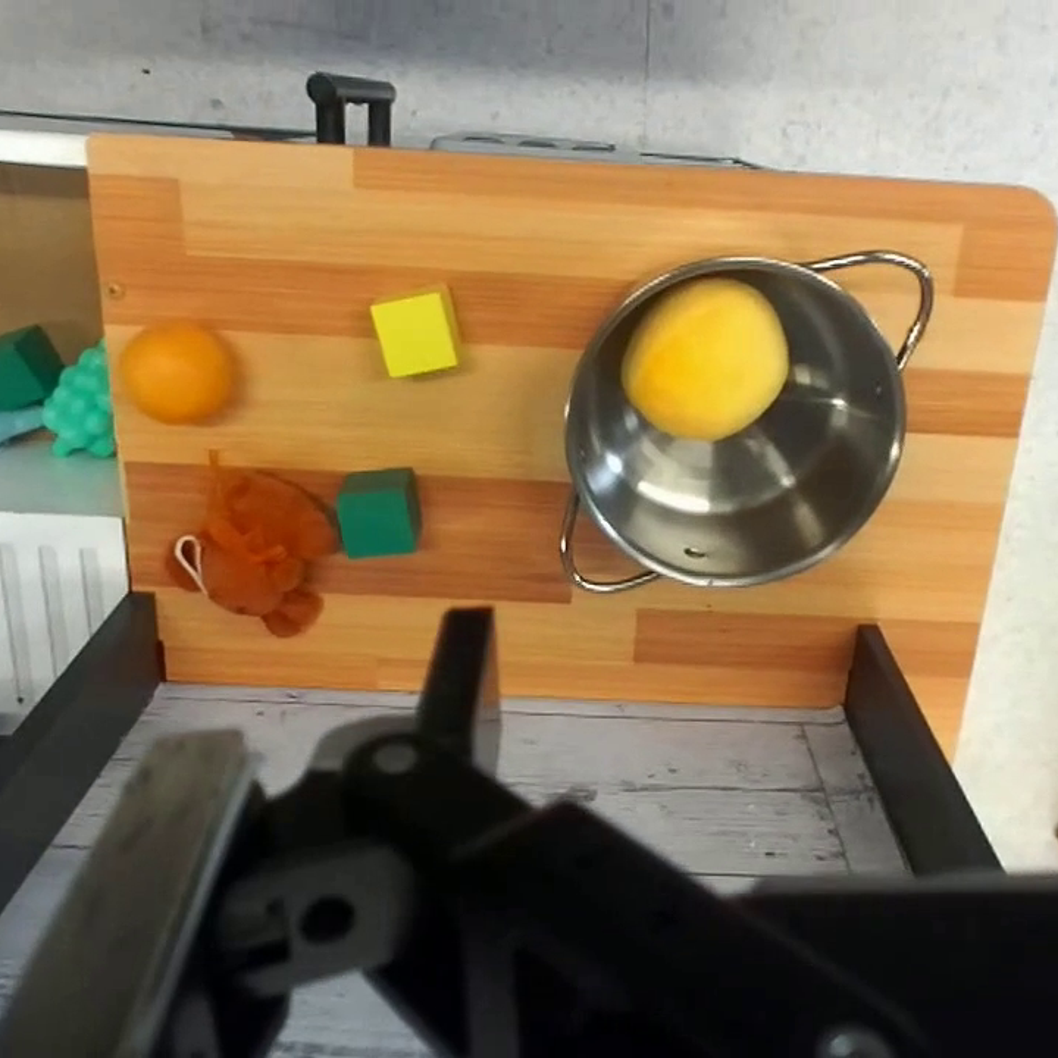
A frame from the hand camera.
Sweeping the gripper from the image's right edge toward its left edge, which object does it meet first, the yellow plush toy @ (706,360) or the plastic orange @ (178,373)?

The yellow plush toy

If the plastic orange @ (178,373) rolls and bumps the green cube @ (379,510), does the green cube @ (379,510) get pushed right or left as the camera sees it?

Right

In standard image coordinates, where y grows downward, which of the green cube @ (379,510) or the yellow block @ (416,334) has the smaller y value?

The yellow block

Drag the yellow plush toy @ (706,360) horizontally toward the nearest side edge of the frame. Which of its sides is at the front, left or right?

Right

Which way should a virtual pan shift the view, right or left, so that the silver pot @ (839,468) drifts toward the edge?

Left

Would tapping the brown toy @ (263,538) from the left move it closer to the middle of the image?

Yes

